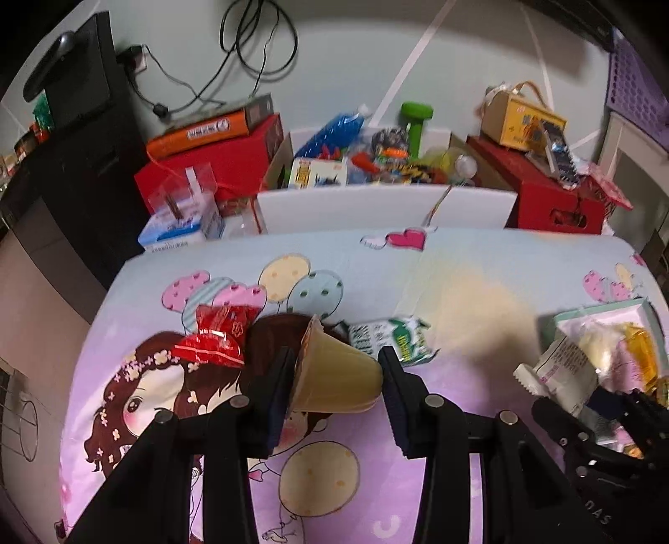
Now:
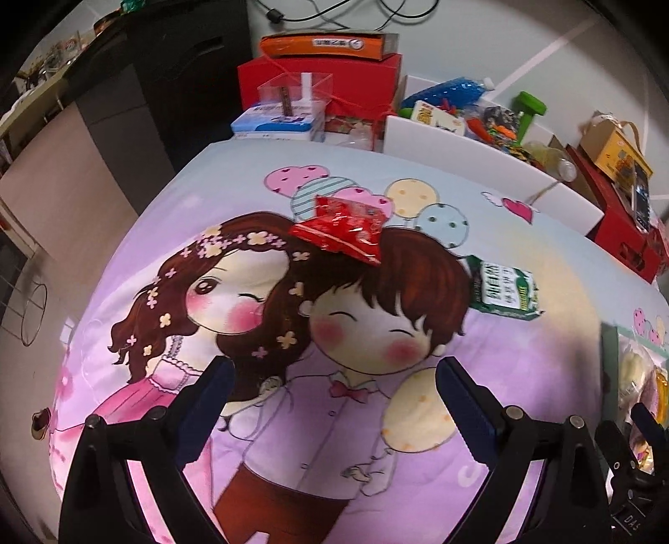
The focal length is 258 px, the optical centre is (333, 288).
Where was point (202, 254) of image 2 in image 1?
[127, 378]
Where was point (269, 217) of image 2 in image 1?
[167, 336]
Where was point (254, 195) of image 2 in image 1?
[155, 315]
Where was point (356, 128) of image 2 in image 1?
[248, 206]
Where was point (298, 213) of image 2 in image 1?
[187, 326]
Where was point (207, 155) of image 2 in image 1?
[122, 277]
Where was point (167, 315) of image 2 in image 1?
[116, 430]
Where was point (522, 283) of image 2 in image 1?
[401, 333]
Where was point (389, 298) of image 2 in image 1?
hidden
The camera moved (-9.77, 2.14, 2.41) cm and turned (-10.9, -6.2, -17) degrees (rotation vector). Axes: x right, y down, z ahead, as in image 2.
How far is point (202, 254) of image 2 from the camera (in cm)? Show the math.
In image 1: (127, 378)
Lens distortion: too large to triangulate
Depth by eye ≈ 21.2 cm
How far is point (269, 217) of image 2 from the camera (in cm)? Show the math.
In image 1: (167, 336)
Lens distortion: too large to triangulate
Depth by eye ≈ 23.5 cm
